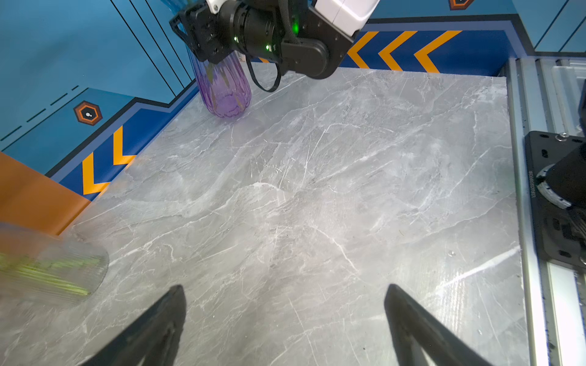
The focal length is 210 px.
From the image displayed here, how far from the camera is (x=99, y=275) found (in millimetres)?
334

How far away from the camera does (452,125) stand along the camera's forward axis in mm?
367

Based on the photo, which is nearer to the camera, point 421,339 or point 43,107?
point 421,339

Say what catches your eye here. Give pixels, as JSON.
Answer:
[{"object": "ribbed purple glass vase", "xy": [225, 91]}]

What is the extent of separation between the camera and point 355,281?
0.27 m

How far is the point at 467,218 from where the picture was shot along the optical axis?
28.0 cm

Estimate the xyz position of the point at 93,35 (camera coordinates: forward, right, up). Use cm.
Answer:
(41.2, -38.7, 27.1)

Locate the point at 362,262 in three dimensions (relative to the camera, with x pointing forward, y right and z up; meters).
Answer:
(0.277, 0.104, -0.105)

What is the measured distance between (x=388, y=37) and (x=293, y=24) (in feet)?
1.30

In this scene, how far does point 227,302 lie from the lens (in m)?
0.28

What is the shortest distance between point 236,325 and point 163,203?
26.0 cm

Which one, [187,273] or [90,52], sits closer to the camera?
[187,273]

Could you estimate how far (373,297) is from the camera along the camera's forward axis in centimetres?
25.3

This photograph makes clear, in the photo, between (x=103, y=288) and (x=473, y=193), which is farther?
(x=103, y=288)

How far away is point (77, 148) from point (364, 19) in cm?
57.4

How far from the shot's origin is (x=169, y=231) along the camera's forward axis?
0.36m

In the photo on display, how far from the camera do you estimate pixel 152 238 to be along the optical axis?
364mm

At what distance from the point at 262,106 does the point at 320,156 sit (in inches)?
8.38
